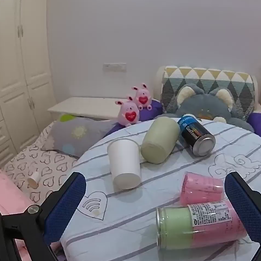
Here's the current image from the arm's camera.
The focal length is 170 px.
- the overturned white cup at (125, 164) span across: 6 centimetres.
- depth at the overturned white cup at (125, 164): 30 centimetres.
